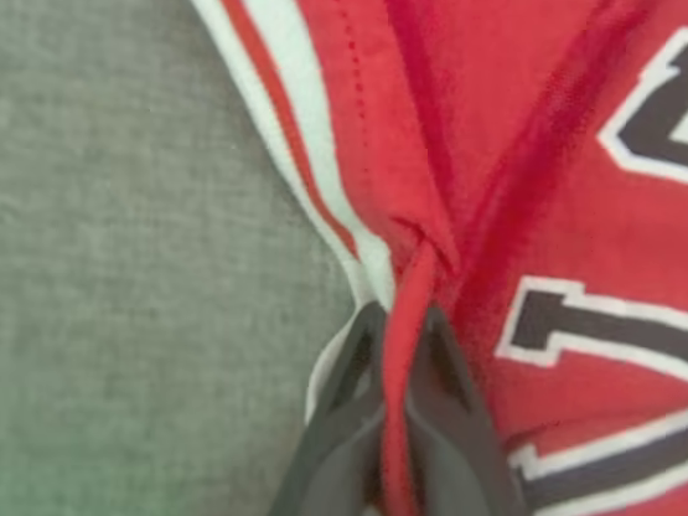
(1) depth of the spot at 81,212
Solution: It's about 9.3 centimeters away.
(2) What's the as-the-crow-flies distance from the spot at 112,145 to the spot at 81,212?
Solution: Approximately 1.2 centimeters.
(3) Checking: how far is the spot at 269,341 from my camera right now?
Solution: Roughly 9.5 centimeters from the viewpoint.
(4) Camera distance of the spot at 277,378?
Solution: It's about 9.4 centimeters away.
